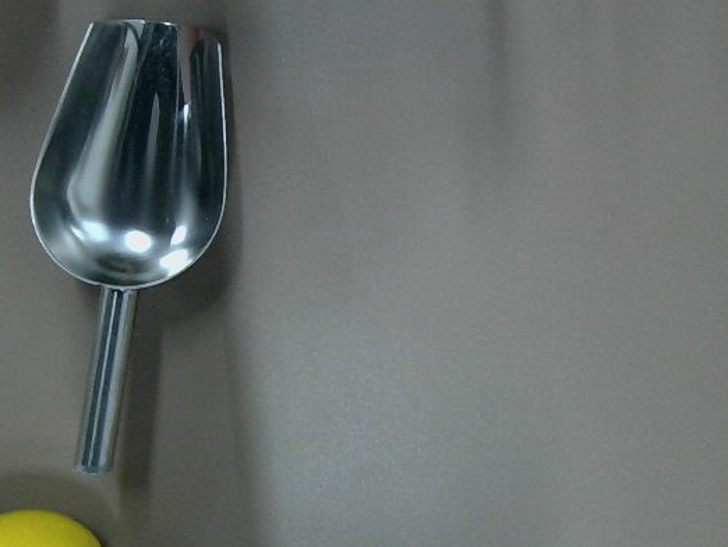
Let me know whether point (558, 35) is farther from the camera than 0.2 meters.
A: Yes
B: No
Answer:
A
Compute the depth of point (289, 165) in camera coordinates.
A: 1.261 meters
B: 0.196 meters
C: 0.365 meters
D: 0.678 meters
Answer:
C
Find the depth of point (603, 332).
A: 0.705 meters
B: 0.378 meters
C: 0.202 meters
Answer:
B
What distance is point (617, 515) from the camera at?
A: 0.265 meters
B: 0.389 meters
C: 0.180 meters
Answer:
B
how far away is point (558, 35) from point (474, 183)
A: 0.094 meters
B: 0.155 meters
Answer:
A
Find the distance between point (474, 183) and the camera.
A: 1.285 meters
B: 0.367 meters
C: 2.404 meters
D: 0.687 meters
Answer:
B
